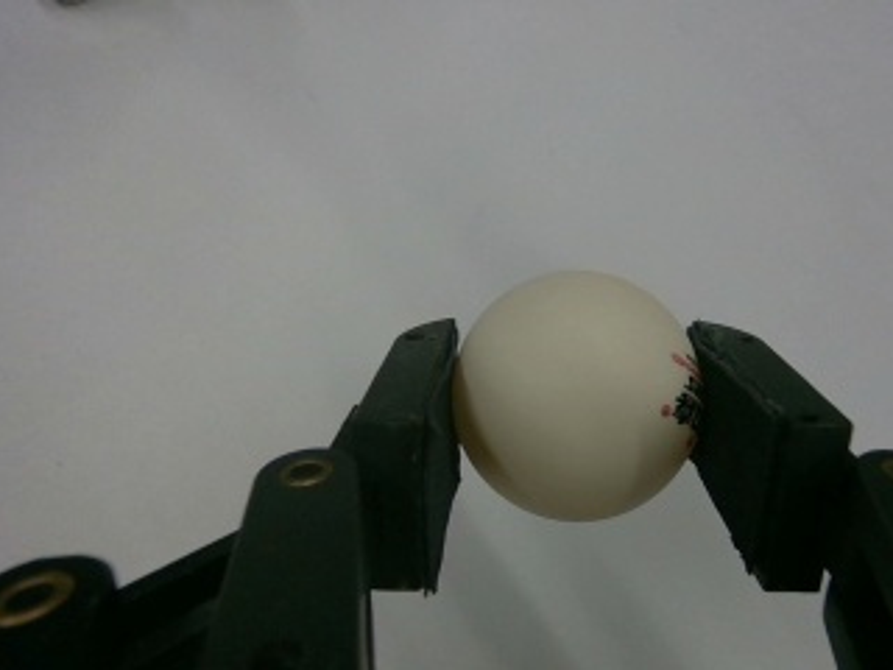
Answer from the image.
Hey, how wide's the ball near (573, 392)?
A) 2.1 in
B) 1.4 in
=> B
